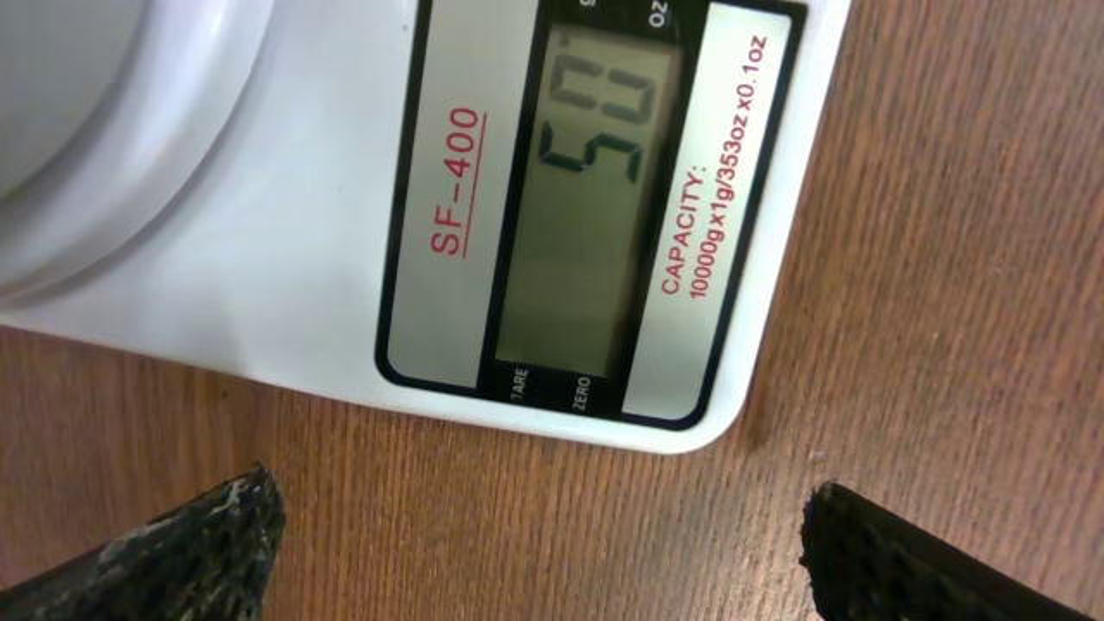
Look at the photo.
To reach the scale at column 420, row 207, the display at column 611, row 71 would have to move horizontally in the image, toward the left.
the on-screen vertical direction for getting the display to the scale at column 420, row 207 is down
